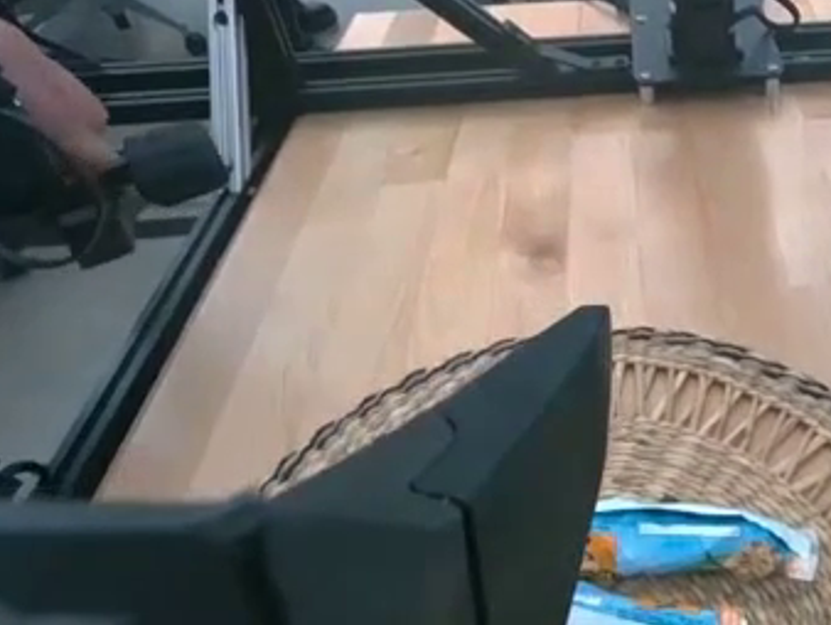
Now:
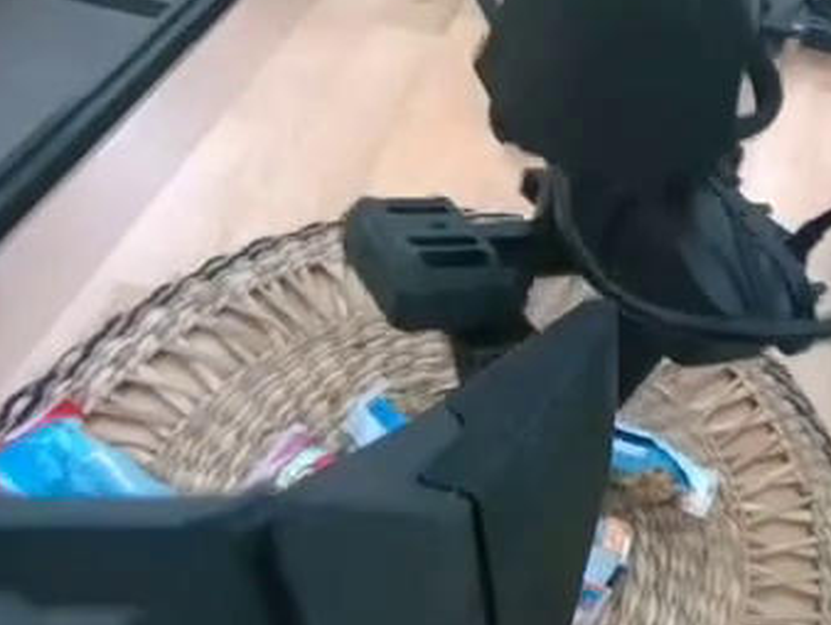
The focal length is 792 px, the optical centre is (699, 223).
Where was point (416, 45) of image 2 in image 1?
[422, 195]
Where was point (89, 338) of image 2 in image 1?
hidden
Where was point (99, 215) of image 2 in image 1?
[172, 446]
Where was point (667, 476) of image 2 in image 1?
[766, 547]
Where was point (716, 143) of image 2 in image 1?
moved
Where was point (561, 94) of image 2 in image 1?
moved
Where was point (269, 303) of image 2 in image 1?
hidden
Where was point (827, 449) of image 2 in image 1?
out of view
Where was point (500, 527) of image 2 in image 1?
on the gripper
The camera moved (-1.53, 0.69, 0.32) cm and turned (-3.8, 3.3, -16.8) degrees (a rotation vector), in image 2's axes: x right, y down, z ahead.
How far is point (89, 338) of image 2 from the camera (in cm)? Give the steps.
Match in image 1: hidden, so can't triangulate
Depth by eye ≈ 35.2 cm
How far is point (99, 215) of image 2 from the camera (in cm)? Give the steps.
Match in image 1: (172, 446)
Lens distortion: too large to triangulate
Depth by eye ≈ 40.8 cm
